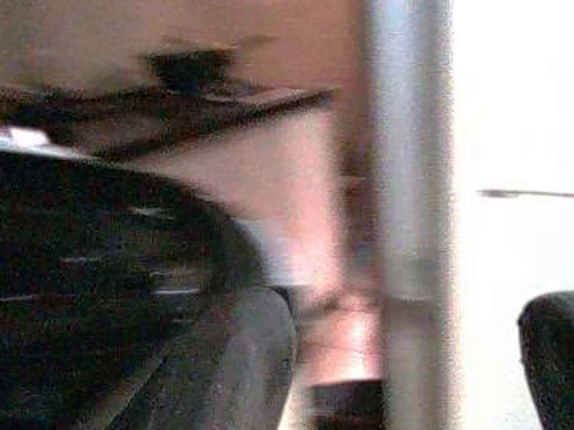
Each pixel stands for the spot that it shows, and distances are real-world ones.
- Let me check the distance from pixel <520, 53> to pixel <568, 357>.
- They're about 31.5 centimetres apart.
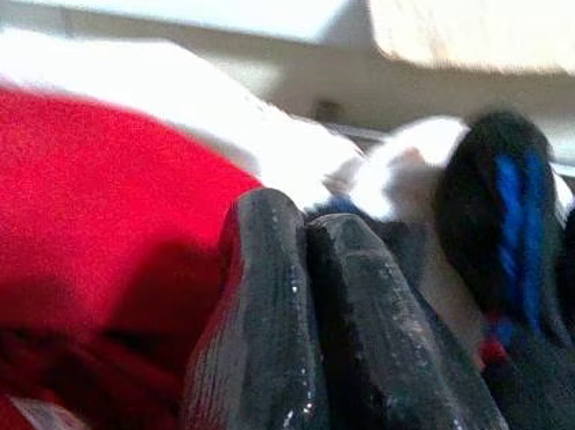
- Let me check the distance from pixel <299, 146> to pixel <374, 342>.
- They're about 17.7 centimetres apart.
